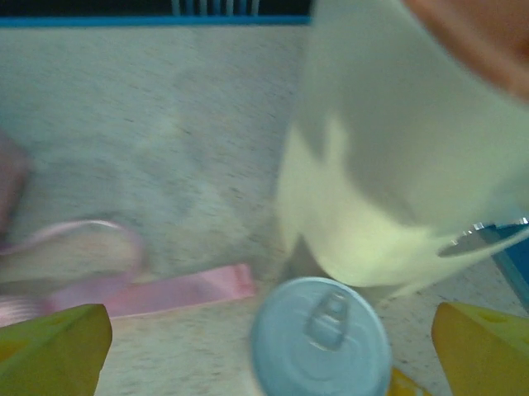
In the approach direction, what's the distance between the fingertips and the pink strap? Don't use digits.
ten centimetres
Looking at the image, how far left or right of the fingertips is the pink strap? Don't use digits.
ten centimetres to the left
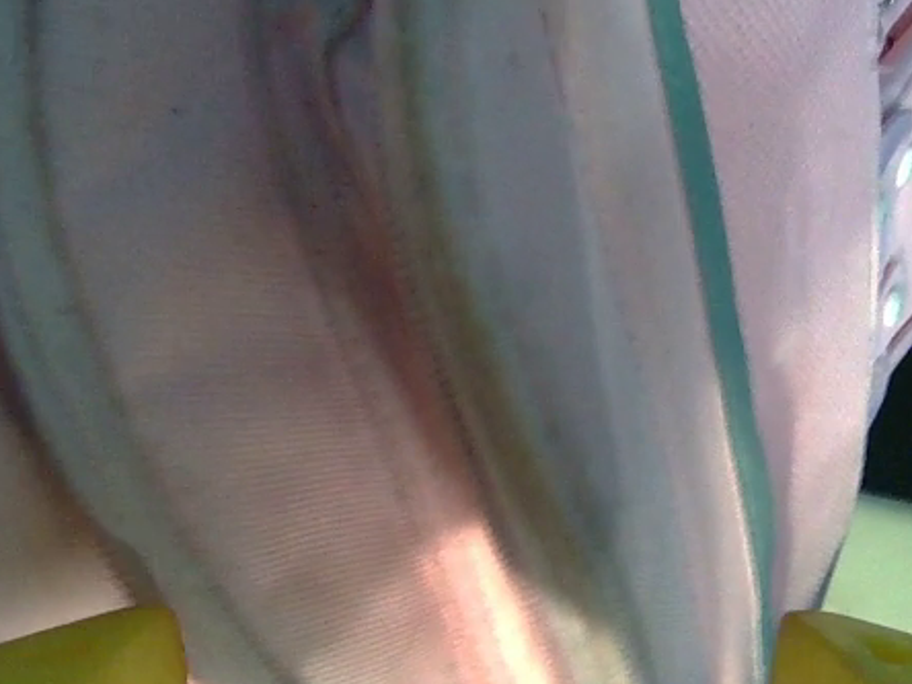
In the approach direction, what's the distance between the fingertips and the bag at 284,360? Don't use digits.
two centimetres
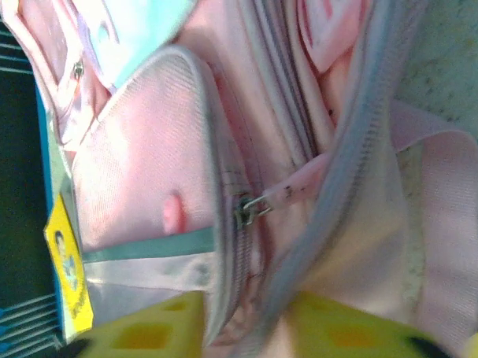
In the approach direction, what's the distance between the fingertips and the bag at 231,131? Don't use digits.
six centimetres
